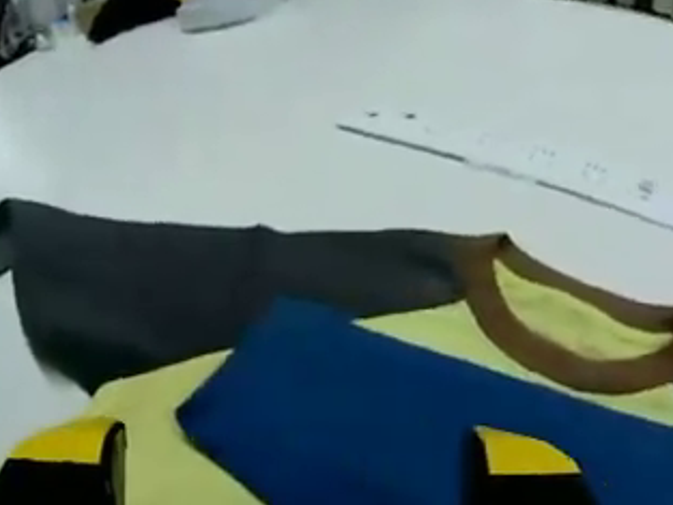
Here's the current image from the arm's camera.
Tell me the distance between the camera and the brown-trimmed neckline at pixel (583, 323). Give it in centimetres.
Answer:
about 19.7 centimeters
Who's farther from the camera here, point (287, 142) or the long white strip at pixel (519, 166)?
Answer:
point (287, 142)
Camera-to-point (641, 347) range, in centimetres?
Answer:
about 17.9 centimeters
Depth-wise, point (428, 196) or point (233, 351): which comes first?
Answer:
point (233, 351)
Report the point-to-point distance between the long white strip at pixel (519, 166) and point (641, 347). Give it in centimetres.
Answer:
about 16.5 centimeters
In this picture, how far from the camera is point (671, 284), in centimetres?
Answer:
about 20.6 centimeters
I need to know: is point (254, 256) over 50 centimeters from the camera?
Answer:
no
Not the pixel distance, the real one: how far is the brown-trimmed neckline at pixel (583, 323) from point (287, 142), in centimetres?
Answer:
about 26.9 centimeters
